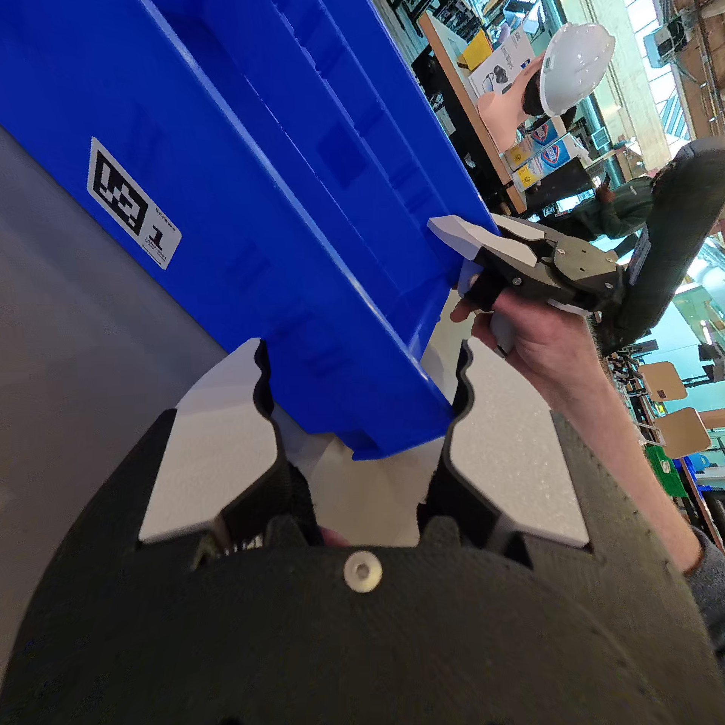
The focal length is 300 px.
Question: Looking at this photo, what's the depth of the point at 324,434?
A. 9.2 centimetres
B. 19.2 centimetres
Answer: B

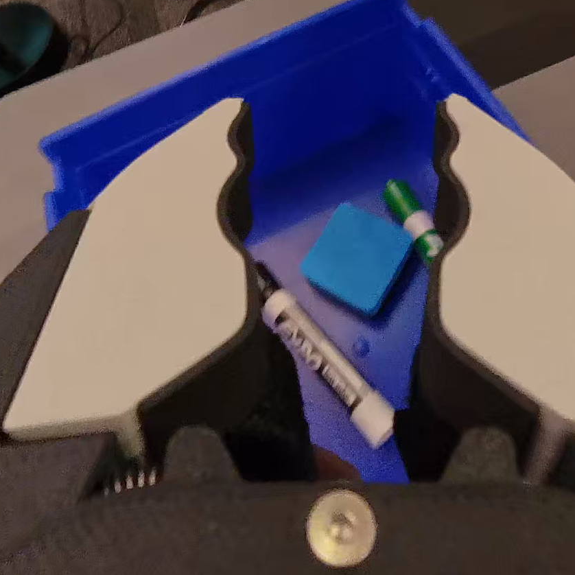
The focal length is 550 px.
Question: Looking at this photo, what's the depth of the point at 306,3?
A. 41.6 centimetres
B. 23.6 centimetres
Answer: A

